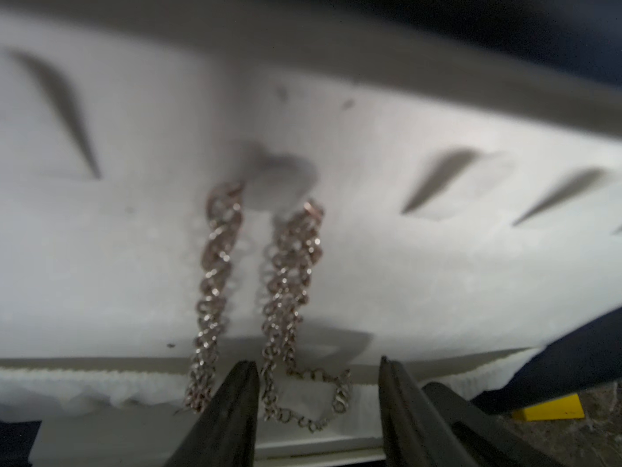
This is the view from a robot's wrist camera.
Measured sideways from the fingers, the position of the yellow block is 7.7 in to the right.
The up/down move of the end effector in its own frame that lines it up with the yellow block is 6.2 in down.
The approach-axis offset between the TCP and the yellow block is 3.2 in.
